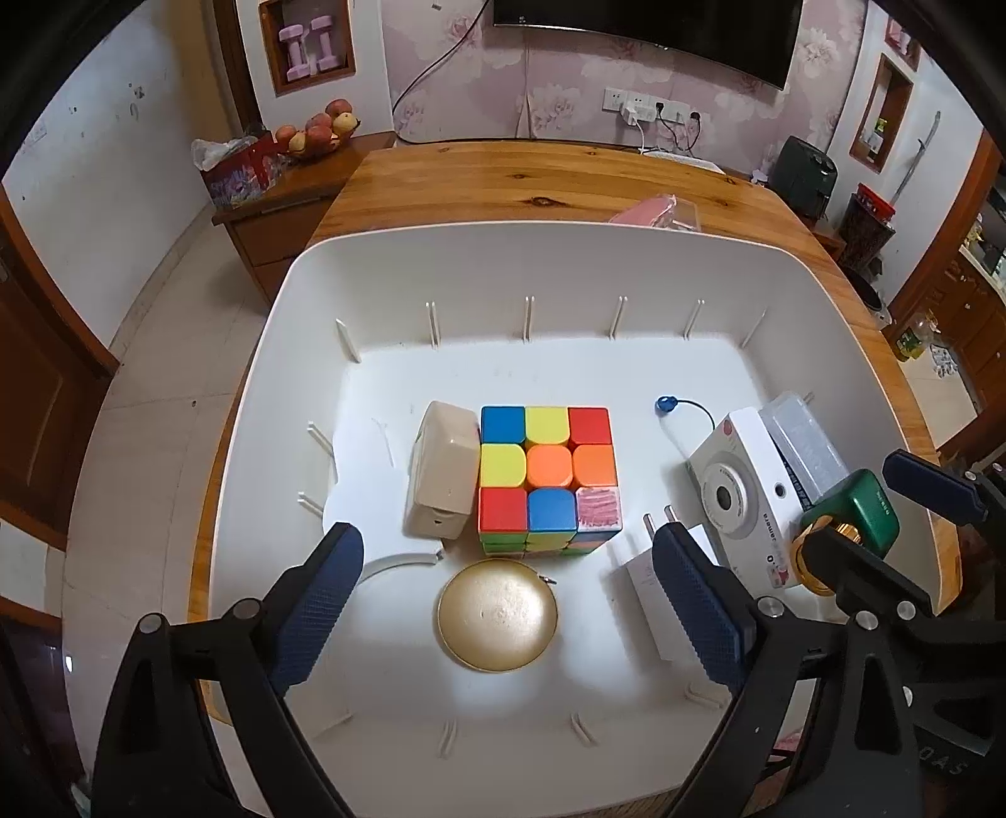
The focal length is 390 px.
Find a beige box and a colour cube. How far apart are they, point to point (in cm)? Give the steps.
Beige box: pixel (441, 482), depth ≈ 14.9 cm
Colour cube: pixel (549, 476), depth ≈ 14.8 cm
Offset across the image ≈ 4.2 cm
Depth offset = 14.9 - 14.8 = 0.1 cm
Distance = √(offset across the image² + depth offset²) = √(4.2² + 0.1²) = 4.2 cm
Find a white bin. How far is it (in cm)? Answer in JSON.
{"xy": [503, 265], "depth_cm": 20.1}
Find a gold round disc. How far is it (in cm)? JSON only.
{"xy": [498, 621], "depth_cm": 15.4}
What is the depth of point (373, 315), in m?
0.219
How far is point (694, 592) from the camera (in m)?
0.081
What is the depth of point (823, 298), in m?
0.173
